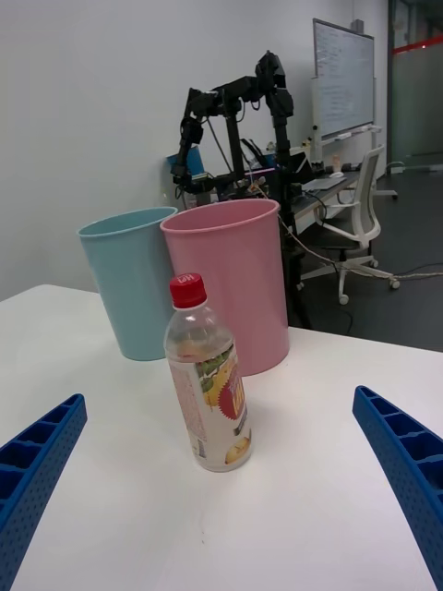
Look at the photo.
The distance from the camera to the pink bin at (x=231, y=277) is 45.1 centimeters.
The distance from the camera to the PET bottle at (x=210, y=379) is 33.3 centimeters.
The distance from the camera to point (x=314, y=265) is 298.4 centimeters.
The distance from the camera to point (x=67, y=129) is 164.1 centimeters.
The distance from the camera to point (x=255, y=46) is 273.5 centimeters.
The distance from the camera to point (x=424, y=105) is 552.5 centimeters.
